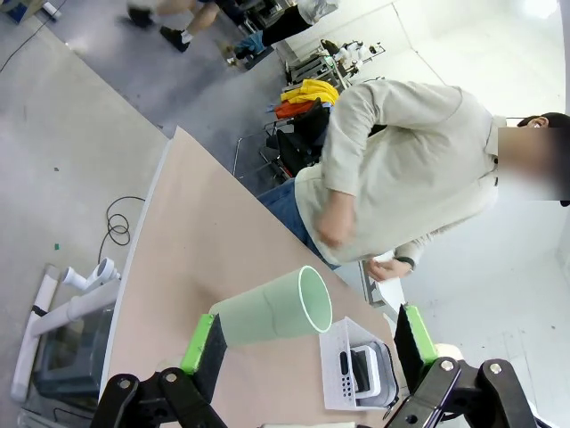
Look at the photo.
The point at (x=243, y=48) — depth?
~3.19 metres
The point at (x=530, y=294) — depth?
~3.02 metres
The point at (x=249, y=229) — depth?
~0.63 metres
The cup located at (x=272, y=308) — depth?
~0.38 metres
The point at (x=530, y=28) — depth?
~3.36 metres
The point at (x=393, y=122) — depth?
~0.70 metres
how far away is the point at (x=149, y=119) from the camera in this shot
~1.74 metres
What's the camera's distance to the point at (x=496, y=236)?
~3.14 metres
